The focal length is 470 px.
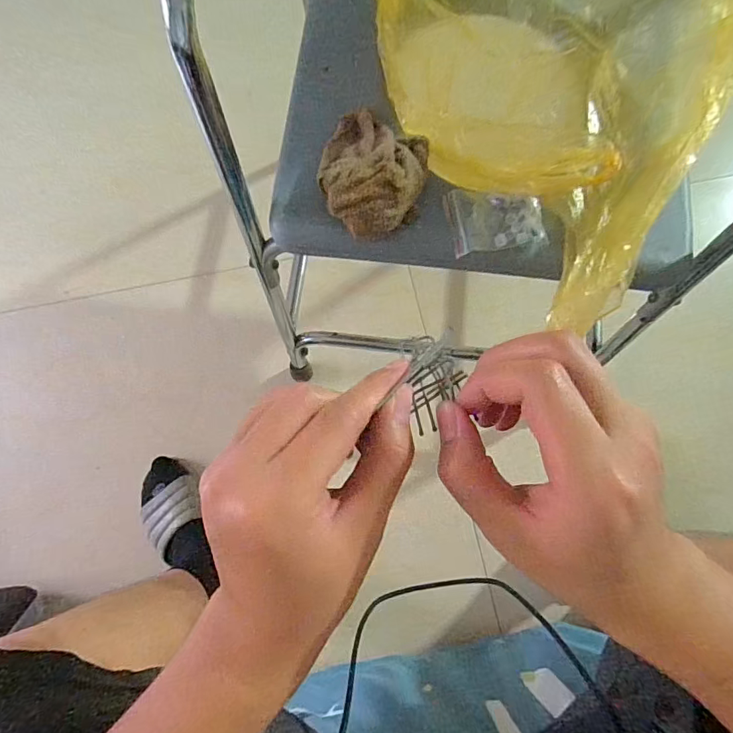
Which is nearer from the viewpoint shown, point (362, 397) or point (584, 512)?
point (584, 512)

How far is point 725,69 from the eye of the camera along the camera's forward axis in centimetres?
42.0

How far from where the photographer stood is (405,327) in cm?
85.8

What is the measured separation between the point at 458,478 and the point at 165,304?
81.8 centimetres

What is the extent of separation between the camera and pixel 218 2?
87.5cm

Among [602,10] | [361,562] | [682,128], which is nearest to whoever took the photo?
[361,562]

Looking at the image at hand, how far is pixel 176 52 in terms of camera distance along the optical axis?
33.2 cm

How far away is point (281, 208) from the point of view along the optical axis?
0.474 metres

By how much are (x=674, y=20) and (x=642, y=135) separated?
0.390 feet

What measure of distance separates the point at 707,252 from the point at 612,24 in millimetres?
264

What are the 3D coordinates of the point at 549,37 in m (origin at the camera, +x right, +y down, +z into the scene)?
(0.202, -0.364, 0.518)

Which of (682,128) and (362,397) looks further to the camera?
(682,128)

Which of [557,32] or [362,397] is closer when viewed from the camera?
[362,397]

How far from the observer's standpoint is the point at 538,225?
45.1 cm

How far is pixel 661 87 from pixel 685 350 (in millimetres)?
526

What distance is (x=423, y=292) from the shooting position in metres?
0.866

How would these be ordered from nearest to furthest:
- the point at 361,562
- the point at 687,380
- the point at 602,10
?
the point at 361,562, the point at 602,10, the point at 687,380

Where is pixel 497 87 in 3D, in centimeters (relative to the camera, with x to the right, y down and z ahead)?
(14.7, -31.3, 52.4)

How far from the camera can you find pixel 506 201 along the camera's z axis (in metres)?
0.460

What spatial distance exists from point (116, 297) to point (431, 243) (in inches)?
27.09

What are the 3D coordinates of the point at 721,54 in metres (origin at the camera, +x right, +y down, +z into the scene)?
(0.323, -0.284, 0.426)

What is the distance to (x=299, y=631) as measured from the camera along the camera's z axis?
0.198 meters

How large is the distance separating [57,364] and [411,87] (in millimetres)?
750
